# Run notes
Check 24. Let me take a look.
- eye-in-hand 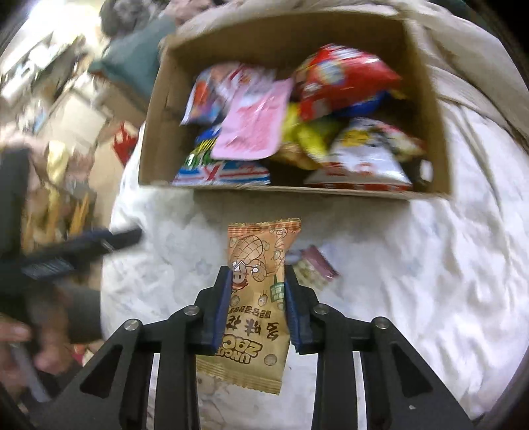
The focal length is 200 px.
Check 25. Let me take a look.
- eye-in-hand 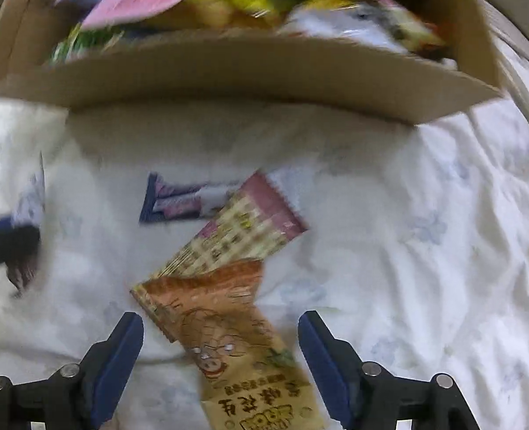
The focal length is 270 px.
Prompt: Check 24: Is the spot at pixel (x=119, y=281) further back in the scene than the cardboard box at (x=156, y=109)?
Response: Yes.

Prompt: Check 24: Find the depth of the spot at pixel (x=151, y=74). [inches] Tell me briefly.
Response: Somewhere near 17.1 inches.

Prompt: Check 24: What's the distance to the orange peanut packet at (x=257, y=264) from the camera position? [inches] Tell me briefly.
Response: About 4.4 inches from the camera.

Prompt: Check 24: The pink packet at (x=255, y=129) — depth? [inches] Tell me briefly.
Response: Maybe 6.5 inches.

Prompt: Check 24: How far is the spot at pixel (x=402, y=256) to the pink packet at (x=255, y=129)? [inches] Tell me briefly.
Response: Straight line: 7.2 inches.

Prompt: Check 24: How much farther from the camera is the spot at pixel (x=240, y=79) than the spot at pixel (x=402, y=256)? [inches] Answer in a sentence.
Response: Depth difference is 1.4 inches.

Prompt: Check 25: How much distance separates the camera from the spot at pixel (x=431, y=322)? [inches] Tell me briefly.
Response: Around 4.7 inches.

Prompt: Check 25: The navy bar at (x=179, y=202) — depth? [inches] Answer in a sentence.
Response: It's about 5.7 inches away.

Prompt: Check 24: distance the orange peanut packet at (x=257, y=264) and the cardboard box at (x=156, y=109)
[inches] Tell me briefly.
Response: Estimated: 7.8 inches.

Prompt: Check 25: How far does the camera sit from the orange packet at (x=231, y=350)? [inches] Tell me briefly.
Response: Around 4.5 inches.

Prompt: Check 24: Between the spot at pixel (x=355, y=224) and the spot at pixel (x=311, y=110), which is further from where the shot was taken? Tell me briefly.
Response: Looks like the spot at pixel (x=355, y=224).

